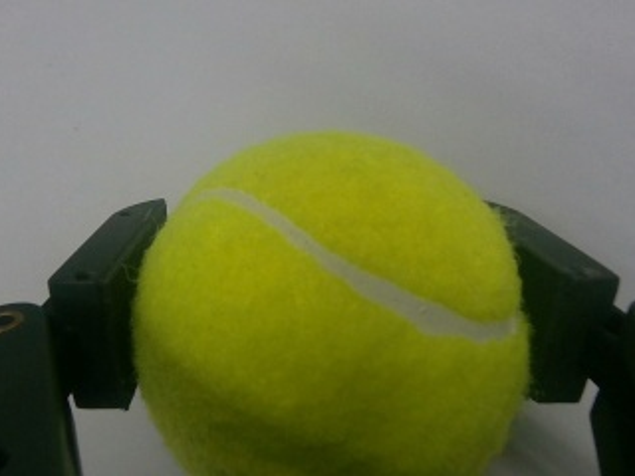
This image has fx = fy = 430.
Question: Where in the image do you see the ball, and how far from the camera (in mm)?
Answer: (326, 318), 60 mm

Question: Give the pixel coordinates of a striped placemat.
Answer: I can't find the striped placemat in this picture.

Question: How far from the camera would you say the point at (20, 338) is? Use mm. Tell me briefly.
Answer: From the lens, the point at (20, 338) is about 62 mm away.

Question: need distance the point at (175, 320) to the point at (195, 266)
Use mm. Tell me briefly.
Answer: Taking depth into account, the point at (175, 320) and the point at (195, 266) are 9 mm apart.

